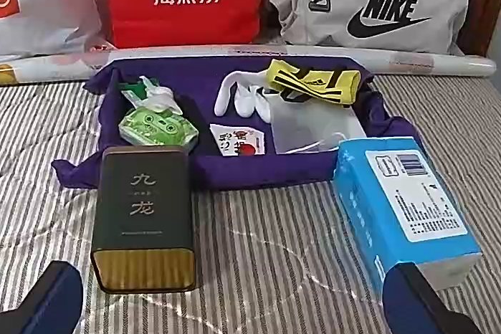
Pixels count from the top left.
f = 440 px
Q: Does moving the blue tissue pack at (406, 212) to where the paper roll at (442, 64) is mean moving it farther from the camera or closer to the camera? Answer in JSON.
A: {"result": "farther"}
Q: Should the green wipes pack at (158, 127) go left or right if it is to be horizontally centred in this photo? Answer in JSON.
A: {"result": "right"}
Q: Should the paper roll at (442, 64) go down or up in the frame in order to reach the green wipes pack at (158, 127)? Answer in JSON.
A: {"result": "down"}
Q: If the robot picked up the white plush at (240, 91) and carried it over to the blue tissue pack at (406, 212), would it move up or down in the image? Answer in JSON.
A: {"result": "down"}
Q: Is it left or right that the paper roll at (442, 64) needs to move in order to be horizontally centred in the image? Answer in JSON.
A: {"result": "left"}
